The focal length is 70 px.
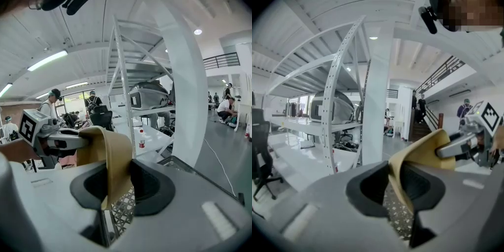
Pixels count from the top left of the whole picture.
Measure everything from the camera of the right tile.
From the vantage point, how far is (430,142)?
13.7 centimetres

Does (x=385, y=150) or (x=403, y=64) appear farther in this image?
(x=403, y=64)

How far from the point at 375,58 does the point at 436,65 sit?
5964 millimetres

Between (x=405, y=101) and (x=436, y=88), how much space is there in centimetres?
177.2

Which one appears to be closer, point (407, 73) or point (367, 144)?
point (367, 144)

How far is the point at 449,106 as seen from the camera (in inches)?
111.39

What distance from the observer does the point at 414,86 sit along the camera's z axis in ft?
17.40

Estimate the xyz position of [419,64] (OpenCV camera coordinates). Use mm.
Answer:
(2926, -4737, 4092)

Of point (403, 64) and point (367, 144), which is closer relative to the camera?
point (367, 144)

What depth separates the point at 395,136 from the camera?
128.78 inches

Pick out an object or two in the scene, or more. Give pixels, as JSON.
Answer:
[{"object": "strip", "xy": [399, 182]}]

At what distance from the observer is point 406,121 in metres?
2.67

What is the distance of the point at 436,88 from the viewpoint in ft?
8.98

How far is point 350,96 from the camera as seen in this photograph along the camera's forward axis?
5439 mm

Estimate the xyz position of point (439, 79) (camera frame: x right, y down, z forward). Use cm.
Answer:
(298.1, -241.1, 258.3)

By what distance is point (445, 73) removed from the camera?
1980mm

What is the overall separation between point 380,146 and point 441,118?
3043mm

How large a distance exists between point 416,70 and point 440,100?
3324 mm
